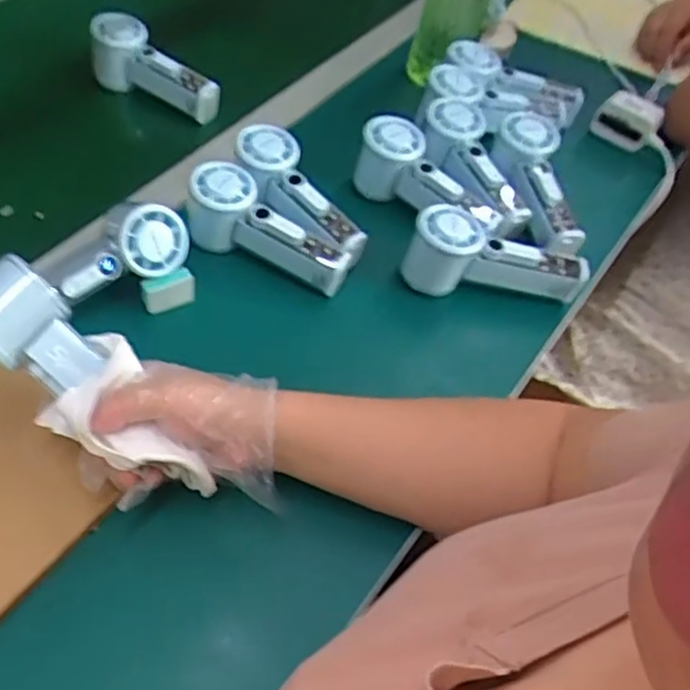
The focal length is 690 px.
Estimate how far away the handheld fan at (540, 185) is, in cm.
67.4
